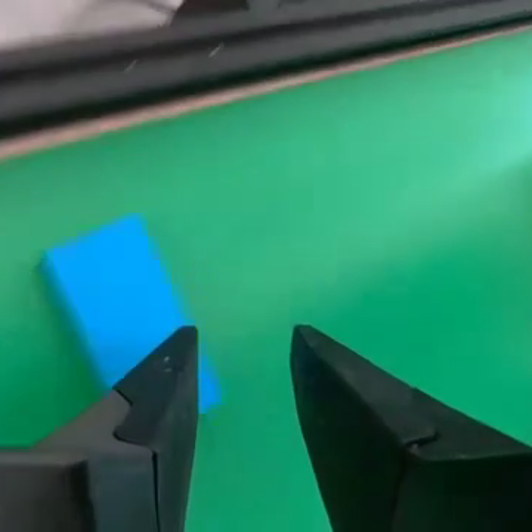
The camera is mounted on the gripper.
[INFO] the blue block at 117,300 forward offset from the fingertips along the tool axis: 2.2 cm
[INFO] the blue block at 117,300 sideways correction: left by 3.2 cm
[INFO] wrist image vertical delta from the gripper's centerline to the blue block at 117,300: up by 0.4 cm
